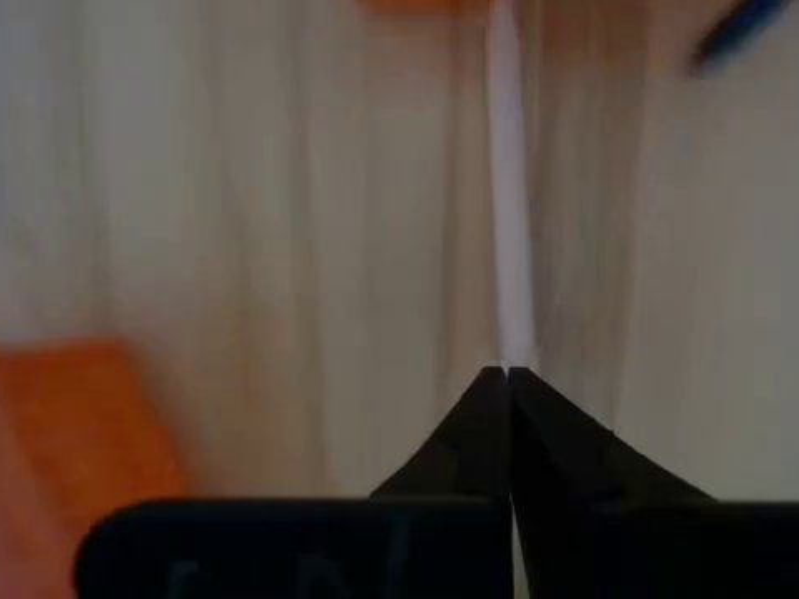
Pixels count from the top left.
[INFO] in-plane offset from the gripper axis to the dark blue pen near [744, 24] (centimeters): right 6 and up 8
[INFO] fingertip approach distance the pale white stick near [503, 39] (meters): 0.05
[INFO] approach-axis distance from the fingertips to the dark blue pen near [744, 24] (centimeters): 6
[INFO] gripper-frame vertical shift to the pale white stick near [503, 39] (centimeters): up 7
